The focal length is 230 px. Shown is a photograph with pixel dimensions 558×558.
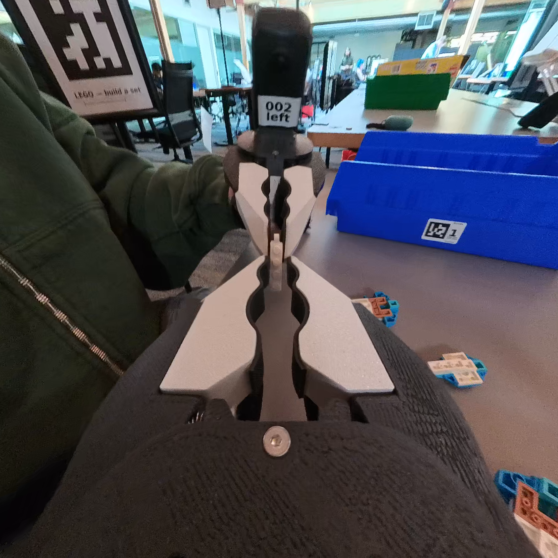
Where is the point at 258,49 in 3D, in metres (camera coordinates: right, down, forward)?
(-0.015, -0.169, 0.173)

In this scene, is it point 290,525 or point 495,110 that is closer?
point 290,525

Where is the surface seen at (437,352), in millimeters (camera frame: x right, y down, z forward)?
(135, 62, 200)

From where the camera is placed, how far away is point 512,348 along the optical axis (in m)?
0.20

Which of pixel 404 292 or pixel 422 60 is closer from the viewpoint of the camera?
pixel 404 292

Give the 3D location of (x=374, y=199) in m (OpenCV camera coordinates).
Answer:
(0.122, -0.101, 0.299)

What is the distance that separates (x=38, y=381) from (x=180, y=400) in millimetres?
246

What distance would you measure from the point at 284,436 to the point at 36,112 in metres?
0.38

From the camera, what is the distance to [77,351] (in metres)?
0.23

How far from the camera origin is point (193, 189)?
1.024 feet

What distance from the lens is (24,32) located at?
517 mm

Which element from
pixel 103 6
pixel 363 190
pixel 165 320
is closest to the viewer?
pixel 363 190

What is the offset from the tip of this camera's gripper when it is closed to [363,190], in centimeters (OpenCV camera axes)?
(10.7, -9.8, 14.2)

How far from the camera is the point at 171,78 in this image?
200.1cm

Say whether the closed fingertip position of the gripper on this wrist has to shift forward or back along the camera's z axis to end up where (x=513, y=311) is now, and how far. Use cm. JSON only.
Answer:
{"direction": "forward", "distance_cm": 7.7}

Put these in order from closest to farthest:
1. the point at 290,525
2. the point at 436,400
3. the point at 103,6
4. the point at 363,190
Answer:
the point at 290,525 < the point at 436,400 < the point at 363,190 < the point at 103,6

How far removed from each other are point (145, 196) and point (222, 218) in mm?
109

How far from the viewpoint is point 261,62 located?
181 millimetres

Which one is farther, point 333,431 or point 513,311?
point 513,311

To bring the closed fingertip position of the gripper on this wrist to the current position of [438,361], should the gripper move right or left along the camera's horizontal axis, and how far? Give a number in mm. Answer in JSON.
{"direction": "right", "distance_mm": 124}

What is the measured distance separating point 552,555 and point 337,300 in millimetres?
153

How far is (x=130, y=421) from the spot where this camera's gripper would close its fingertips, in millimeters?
113

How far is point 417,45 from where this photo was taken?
16.046ft

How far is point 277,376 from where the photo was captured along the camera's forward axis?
18.9cm

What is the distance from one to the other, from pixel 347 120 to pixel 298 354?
0.83 meters

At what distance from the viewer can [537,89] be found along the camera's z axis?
1206 mm

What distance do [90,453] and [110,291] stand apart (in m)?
0.26
